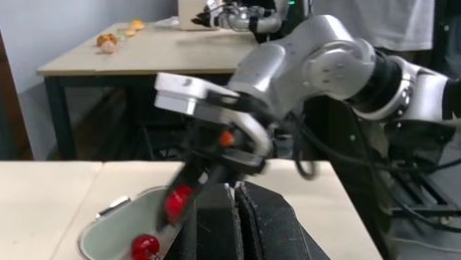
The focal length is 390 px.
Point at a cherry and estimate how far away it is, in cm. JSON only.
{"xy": [143, 243], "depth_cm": 41.5}
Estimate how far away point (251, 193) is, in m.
0.085
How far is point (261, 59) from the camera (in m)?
0.366
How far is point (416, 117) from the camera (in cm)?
36.5
